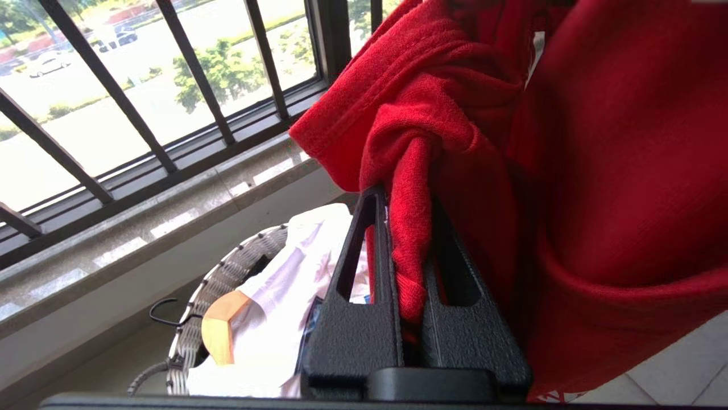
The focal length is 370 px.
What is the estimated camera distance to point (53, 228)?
65.3cm

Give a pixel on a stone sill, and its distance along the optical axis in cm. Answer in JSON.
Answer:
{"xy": [143, 227], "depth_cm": 71.8}

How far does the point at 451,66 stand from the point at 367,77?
32 millimetres

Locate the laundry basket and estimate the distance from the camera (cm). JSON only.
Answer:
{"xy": [232, 267], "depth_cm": 64.7}

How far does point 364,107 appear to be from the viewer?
13.9 cm

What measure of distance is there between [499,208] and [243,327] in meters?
0.553

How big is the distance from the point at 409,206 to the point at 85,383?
39.58 inches

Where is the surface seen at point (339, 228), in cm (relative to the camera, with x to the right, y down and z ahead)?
(-4.5, 3.2, 63.2)

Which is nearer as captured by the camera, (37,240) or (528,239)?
(528,239)

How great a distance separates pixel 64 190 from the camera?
67.7 centimetres

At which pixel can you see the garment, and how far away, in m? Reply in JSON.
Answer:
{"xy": [432, 114], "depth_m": 0.121}

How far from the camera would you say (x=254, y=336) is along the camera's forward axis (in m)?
0.585

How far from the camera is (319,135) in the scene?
0.149 metres

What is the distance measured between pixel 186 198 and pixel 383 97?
0.729m

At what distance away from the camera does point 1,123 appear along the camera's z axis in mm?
558

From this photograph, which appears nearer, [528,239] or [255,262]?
[528,239]

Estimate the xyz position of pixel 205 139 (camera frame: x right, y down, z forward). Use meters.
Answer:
(-0.336, -0.147, 0.774)

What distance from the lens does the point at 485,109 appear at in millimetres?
130

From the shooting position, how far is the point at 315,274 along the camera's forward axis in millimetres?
607
